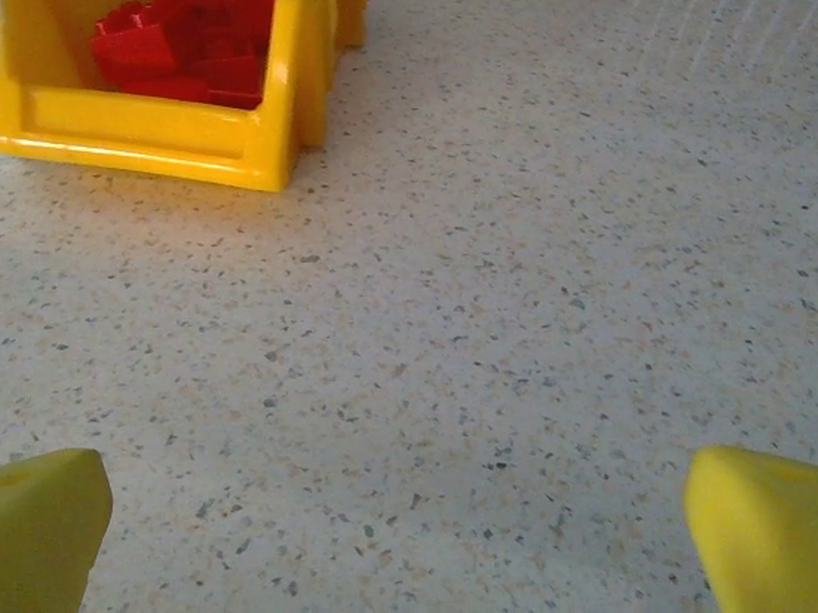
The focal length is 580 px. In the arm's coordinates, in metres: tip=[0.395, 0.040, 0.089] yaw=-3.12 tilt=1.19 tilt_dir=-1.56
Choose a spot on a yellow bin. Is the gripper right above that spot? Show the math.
Yellow bin: pixel (146, 138)
Where the gripper would land: (388, 595)
Error right in the image ≈ -0.091 m
Error up in the image ≈ 0.143 m
Image right, in the arm's axes = (cos(yaw), sin(yaw)) = (cos(-3.12), sin(-3.12)) = (-1.000, -0.022)
Image up, in the arm's axes = (-sin(yaw), cos(yaw)) = (0.022, -1.000)
Move = error right × image right + error up × image up = -0.091 × (-1.000, -0.022) + 0.143 × (0.022, -1.000) = (0.094, -0.141) m
Goal = tip + move = (0.395, 0.040) + (0.094, -0.141) = (0.489, -0.101) m
Length of the move = √(0.094² + (-0.141)²) = 0.169 m
Lined up (within 0.02 m)? 0.169 ≥ 0.02, so no
